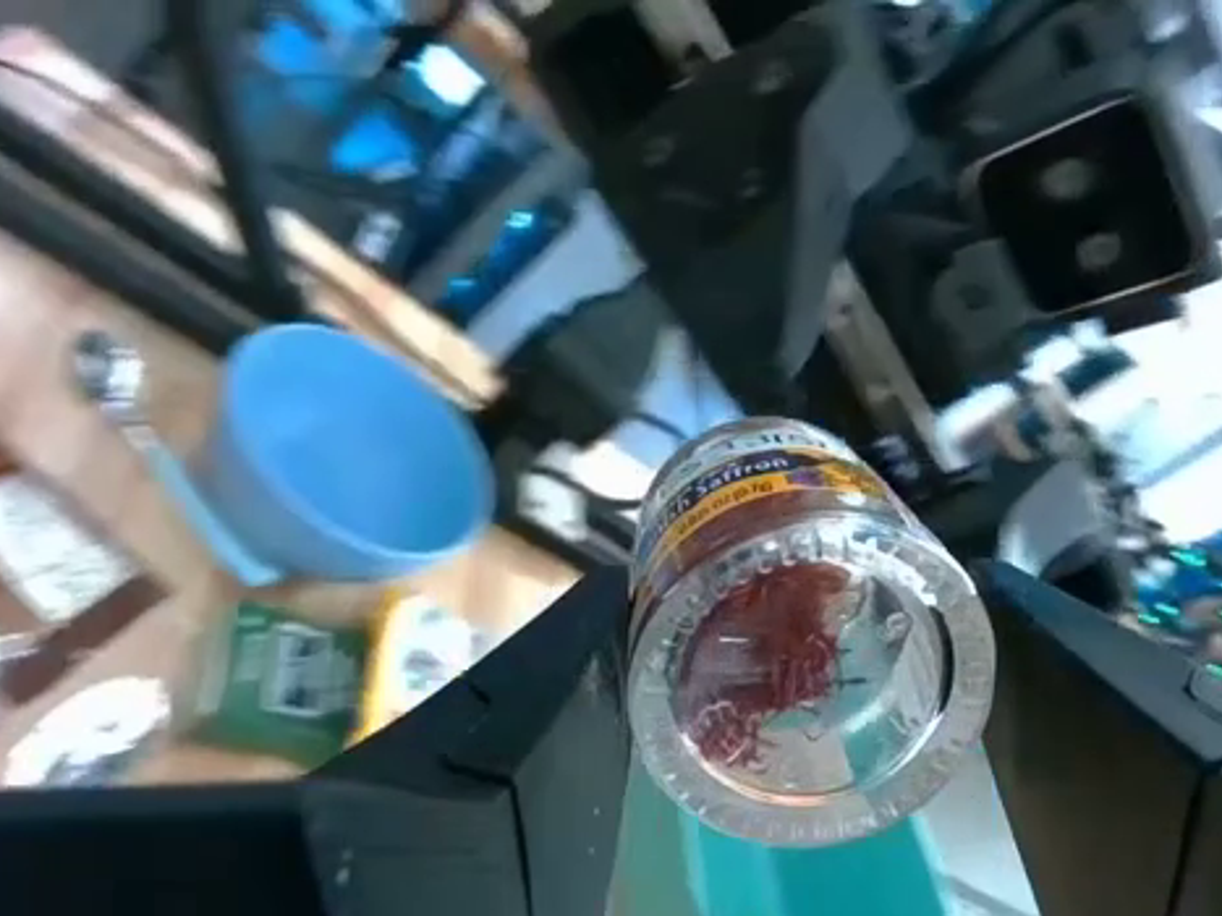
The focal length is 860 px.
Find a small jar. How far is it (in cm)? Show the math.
Position in the image: (812, 652)
Edge pixels: (631, 632), (990, 632)
Size in pixels = 990 - 631 = 359 px
Real size: about 3.8 cm
Depth = focal length * real size / size in pixels = 860 * 3.8 / 359 = 9.1 cm
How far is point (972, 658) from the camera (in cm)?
9.1
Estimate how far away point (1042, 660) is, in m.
0.08
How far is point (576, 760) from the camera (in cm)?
7.4
